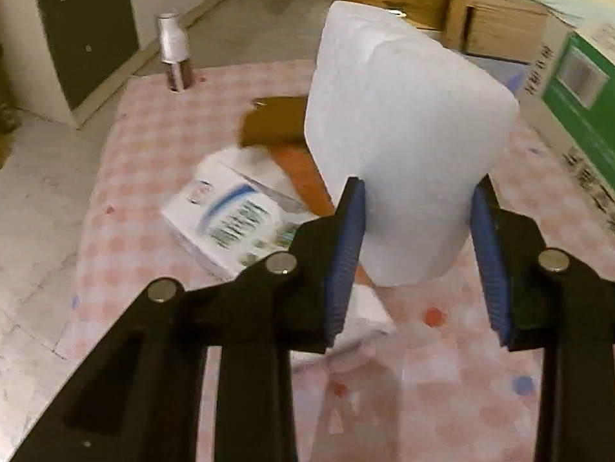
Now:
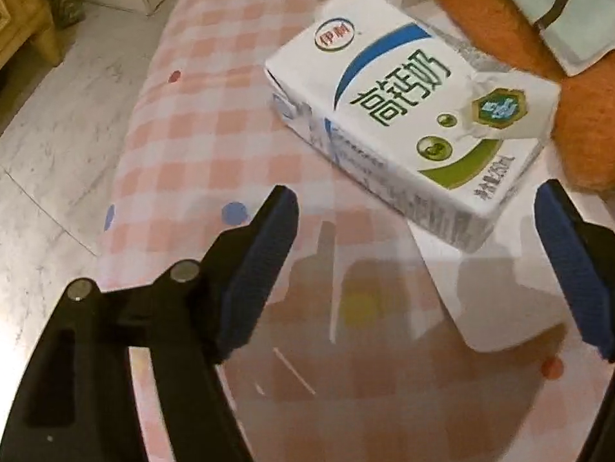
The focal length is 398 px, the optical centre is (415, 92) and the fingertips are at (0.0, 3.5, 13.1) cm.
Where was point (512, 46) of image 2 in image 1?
[314, 190]
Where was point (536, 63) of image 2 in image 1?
[323, 202]
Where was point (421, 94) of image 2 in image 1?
[248, 228]
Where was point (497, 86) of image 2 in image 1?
[292, 222]
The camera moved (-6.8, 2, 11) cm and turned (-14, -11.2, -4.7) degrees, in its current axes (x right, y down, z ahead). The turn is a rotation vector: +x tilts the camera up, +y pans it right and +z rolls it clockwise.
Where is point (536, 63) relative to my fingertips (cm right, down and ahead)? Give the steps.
Match in image 1: (323, 202)
Lens distortion: too large to triangulate
Depth by eye ≈ 18.6 cm
Right of the camera ≈ 5.8 cm
Down from the camera ≈ -1.4 cm
Offset = (right, down, depth) - fingertips = (5.8, -1.4, 18.6) - (0.0, 3.5, 13.1) = (5.8, -4.9, 5.5) cm
If I closed now, would that point be between the fingertips? no
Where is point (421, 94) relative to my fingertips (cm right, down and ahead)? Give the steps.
Match in image 1: (248, 228)
Lens distortion: too large to triangulate
Depth by eye ≈ 15.1 cm
Right of the camera = (x - centre x) * depth / focal length = (421 - 415) * 15.1 / 398 = 0.2 cm
Down from the camera = (y - centre y) * depth / focal length = (94 - 92) * 15.1 / 398 = 0.1 cm
Offset = (right, down, depth) - fingertips = (0.2, 0.1, 15.1) - (0.0, 3.5, 13.1) = (0.2, -3.4, 2.0) cm
If I closed now, would that point be between the fingertips? no
